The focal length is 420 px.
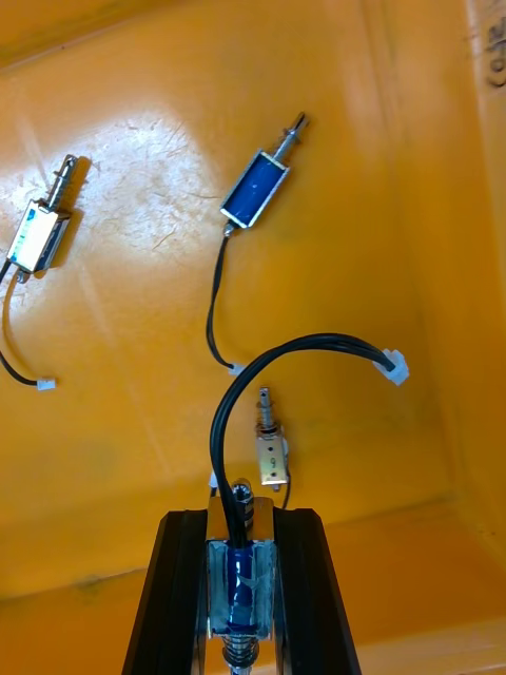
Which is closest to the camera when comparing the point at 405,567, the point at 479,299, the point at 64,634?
the point at 479,299

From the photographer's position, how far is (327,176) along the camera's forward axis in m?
0.182

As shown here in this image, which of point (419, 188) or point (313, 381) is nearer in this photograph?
point (419, 188)

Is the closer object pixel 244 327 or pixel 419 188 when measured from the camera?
pixel 419 188

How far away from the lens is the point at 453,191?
142 mm

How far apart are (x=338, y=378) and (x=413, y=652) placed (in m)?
0.122

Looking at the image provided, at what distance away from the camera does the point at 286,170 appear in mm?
167

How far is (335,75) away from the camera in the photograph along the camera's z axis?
0.559 ft

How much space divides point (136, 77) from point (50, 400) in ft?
0.530

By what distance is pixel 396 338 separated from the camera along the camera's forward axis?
0.204 m

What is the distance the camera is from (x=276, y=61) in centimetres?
17.0

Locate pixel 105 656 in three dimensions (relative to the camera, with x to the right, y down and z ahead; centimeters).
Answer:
(-7.0, 16.9, 21.0)

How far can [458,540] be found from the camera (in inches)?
8.28

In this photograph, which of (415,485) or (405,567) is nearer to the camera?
(405,567)

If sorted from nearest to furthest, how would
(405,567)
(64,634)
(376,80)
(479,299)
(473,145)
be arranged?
1. (473,145)
2. (479,299)
3. (376,80)
4. (405,567)
5. (64,634)

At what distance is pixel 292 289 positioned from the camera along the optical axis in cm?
19.8

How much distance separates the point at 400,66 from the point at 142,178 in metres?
0.113

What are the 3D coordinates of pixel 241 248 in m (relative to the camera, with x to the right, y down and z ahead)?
(0.000, -0.037, 0.193)

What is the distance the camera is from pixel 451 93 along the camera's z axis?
12.6cm

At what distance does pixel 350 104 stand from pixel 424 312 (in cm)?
10.0

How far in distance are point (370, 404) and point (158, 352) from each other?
11.3cm

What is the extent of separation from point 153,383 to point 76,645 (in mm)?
149

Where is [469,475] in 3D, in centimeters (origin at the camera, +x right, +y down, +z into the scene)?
(11.5, 7.5, 20.9)
